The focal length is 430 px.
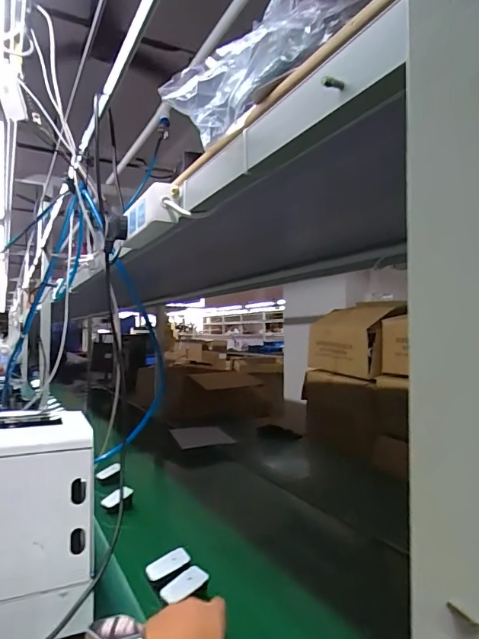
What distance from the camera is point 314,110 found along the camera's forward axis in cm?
30.4

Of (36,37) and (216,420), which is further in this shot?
(216,420)

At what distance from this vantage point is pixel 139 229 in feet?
1.898

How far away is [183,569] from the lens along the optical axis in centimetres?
69.2

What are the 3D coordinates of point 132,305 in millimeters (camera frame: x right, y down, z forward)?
(-626, -82, 2483)

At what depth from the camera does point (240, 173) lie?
392 millimetres

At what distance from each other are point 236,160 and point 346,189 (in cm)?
26.3

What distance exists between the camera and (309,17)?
0.361 m

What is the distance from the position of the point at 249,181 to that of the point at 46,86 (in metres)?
0.859

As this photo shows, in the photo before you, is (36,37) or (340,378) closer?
(36,37)

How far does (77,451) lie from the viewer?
1.847ft

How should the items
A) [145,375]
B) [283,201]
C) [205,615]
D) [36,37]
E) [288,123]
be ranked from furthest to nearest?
[145,375]
[36,37]
[283,201]
[205,615]
[288,123]

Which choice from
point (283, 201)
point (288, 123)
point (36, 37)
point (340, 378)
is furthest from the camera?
point (340, 378)

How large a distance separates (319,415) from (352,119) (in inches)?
81.21

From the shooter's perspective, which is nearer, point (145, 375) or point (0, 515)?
point (0, 515)

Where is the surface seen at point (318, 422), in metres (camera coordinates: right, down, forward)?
(0.407, 0.529, 2.233)

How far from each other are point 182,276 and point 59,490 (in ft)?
3.306

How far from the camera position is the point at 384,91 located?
0.880 feet

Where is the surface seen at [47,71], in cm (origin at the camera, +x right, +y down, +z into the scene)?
(-46.0, -59.4, 100.0)

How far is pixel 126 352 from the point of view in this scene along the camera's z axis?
108.62 inches

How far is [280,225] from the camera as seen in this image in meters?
0.788

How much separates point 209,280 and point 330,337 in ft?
2.777

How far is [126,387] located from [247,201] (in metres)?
2.140
